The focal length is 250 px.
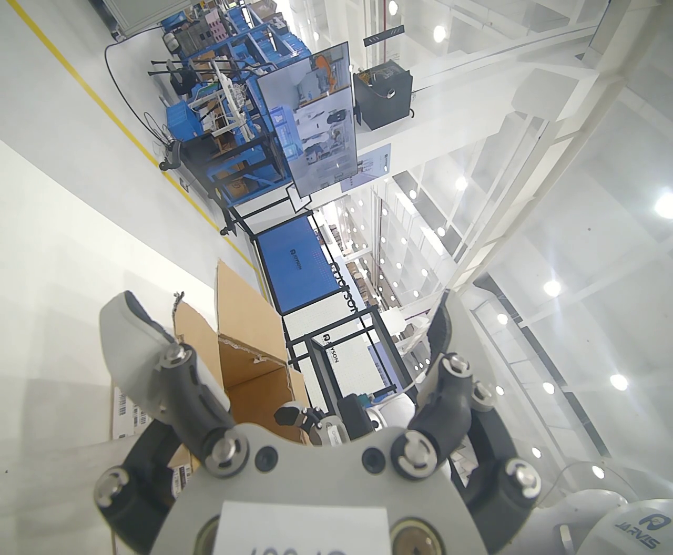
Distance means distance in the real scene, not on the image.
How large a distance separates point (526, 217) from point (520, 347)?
14.510ft

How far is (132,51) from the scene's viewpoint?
246.8 cm

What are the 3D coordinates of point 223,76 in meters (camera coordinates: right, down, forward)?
(-1.103, -2.302, 2.697)

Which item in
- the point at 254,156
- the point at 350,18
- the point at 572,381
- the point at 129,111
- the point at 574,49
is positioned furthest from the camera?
the point at 572,381

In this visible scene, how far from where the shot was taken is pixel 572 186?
5.57 m

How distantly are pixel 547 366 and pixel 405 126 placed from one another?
896.8cm

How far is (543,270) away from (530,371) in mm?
3462

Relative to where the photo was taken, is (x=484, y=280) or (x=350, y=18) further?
(x=484, y=280)

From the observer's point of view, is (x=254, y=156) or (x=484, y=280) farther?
(x=484, y=280)

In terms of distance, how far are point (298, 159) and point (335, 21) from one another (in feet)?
19.94

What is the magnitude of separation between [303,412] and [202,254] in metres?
2.19

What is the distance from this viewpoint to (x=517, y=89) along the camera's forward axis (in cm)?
372.8

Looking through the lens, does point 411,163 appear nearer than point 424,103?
No

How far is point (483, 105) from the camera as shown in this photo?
3.67 meters

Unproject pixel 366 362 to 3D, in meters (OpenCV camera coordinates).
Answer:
(0.577, 1.031, 3.226)

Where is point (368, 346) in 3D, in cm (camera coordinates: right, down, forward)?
(62.0, 84.9, 331.3)

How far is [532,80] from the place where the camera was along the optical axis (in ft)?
11.78

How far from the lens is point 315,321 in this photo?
353.6cm

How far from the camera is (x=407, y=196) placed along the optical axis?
7.74 metres

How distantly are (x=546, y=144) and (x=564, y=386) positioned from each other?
7397 millimetres

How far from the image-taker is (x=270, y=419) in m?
0.55

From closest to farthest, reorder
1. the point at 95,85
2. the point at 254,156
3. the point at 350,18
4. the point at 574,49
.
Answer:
1. the point at 95,85
2. the point at 254,156
3. the point at 574,49
4. the point at 350,18

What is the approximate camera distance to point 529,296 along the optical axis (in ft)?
25.74
